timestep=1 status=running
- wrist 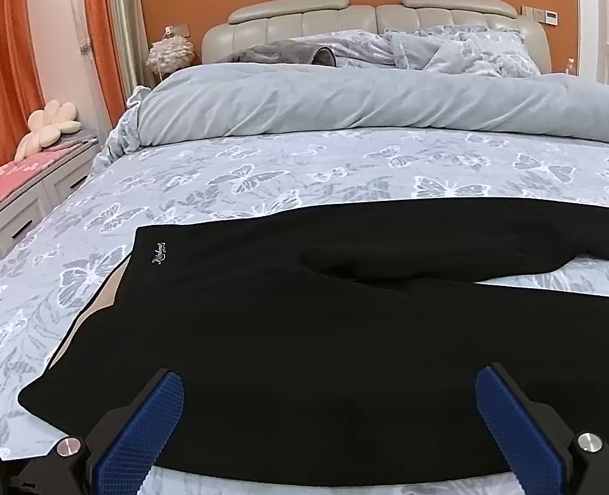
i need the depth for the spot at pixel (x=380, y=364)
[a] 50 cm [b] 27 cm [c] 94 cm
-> b
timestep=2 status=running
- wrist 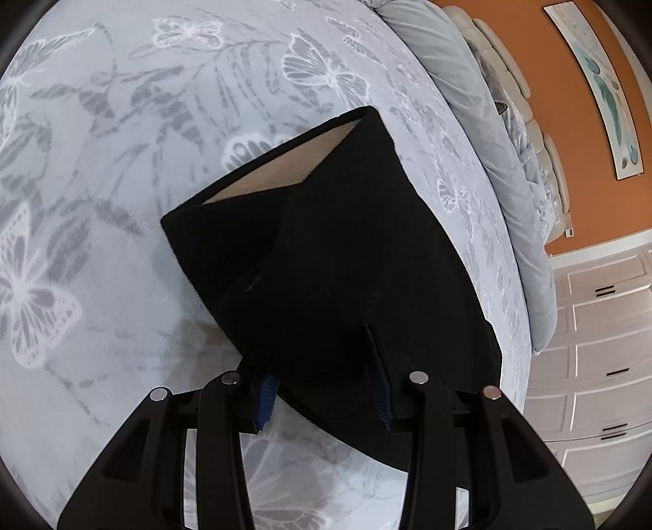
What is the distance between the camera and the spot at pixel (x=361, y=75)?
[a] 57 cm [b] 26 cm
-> b
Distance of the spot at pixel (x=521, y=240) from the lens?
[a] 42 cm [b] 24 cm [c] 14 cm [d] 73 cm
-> d
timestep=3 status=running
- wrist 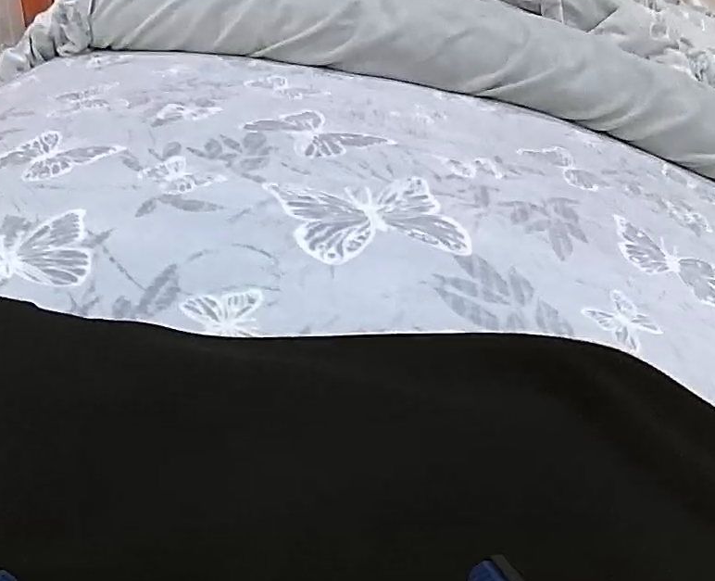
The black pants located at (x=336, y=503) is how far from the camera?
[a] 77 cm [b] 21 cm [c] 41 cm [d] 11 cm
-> b
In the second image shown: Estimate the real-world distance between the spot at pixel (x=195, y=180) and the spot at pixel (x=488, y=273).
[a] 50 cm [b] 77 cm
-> a
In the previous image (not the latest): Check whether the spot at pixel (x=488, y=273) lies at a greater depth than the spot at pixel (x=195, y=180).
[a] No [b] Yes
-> b
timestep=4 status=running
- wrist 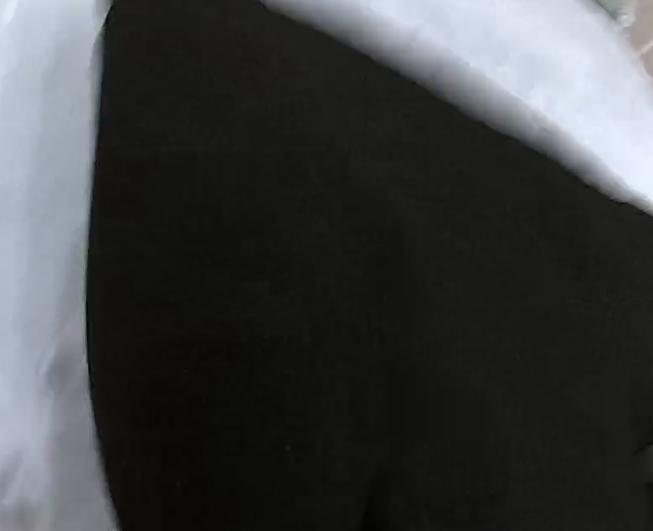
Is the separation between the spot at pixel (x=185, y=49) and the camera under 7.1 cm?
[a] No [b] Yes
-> a
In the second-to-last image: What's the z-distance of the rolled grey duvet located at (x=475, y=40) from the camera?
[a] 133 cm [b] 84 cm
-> b
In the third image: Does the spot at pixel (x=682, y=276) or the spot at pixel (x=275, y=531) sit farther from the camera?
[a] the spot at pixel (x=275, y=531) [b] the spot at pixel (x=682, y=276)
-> b
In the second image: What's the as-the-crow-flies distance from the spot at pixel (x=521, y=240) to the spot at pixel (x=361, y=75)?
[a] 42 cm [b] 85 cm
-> b
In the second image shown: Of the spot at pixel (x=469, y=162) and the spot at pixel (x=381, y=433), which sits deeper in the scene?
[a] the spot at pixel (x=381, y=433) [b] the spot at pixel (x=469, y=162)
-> b
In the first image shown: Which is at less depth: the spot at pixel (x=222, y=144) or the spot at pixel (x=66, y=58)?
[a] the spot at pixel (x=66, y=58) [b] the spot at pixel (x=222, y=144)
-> b
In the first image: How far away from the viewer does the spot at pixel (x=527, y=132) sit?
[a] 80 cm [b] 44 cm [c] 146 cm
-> a
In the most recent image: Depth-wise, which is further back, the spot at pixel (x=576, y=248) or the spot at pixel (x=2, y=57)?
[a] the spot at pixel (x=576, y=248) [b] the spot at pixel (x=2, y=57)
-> a
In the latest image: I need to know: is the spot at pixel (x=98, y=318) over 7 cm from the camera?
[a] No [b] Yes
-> b
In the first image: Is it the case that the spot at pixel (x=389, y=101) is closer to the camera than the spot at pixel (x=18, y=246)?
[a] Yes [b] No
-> b
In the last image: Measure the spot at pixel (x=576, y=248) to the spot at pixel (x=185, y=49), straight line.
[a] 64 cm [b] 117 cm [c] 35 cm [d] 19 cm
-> d
